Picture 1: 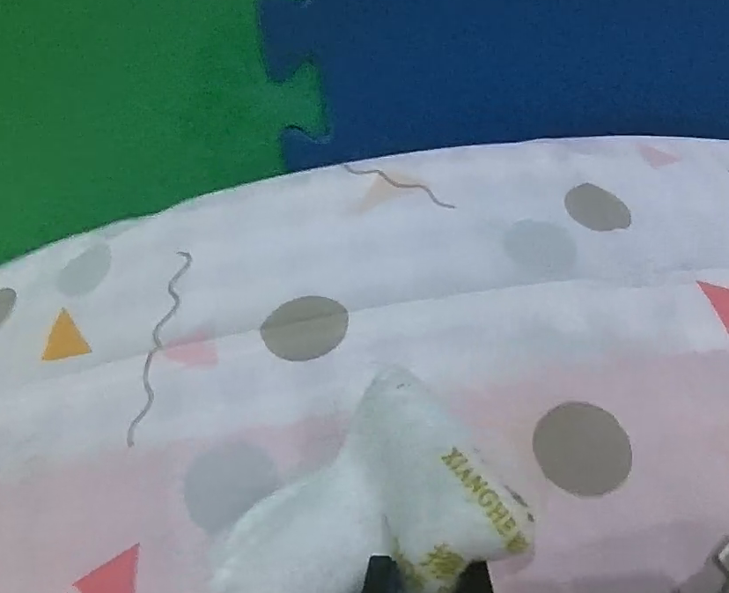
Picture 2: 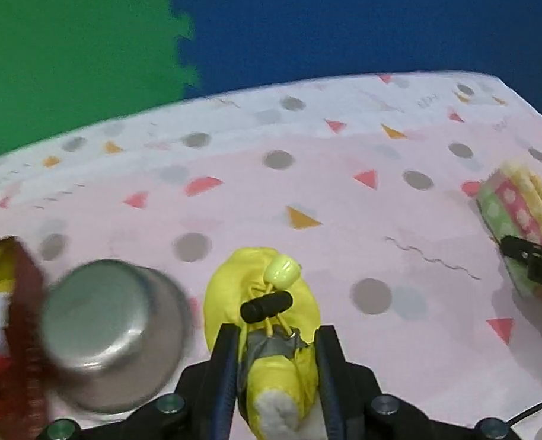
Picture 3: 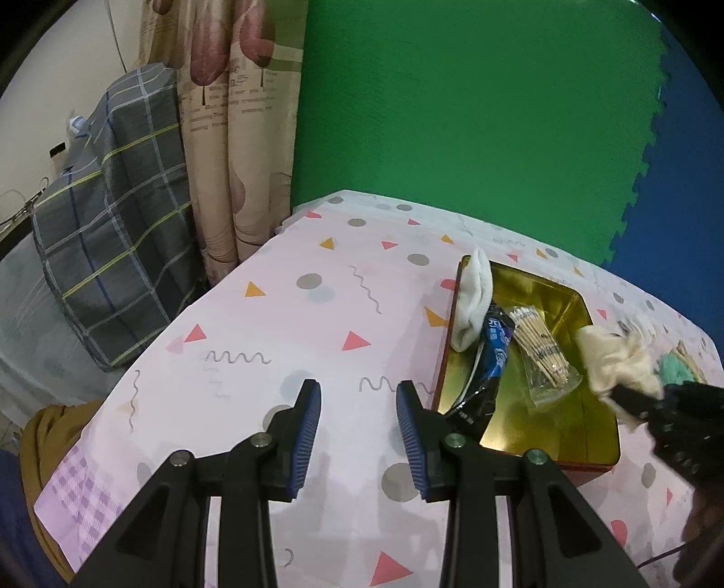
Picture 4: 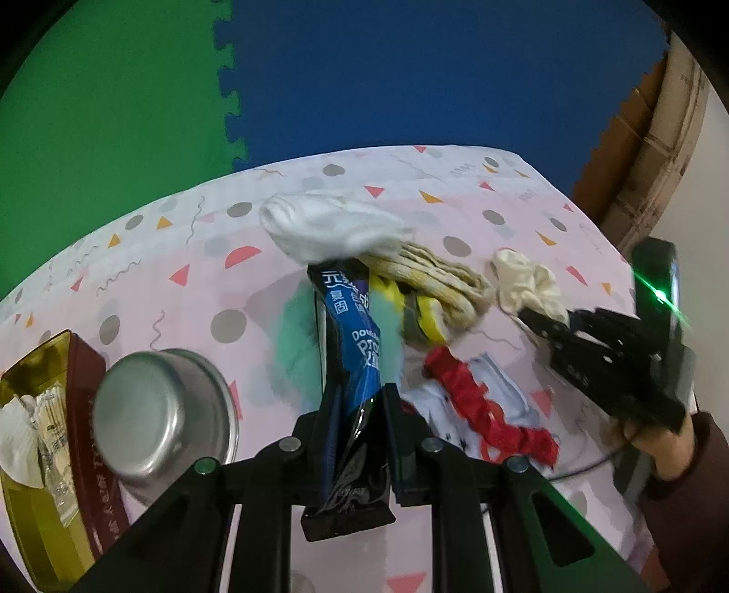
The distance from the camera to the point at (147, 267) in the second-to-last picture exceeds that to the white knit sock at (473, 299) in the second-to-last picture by 10 inches.
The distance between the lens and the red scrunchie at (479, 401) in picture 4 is 6 inches.
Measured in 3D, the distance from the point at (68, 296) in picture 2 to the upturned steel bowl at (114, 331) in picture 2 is 2 inches.
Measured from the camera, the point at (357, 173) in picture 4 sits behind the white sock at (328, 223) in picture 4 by 8 inches.
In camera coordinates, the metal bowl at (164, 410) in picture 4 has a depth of 5 inches.
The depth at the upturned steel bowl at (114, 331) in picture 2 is 8 inches.
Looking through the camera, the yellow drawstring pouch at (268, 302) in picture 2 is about 5 inches away.
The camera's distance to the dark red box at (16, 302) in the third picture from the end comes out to 8 inches.
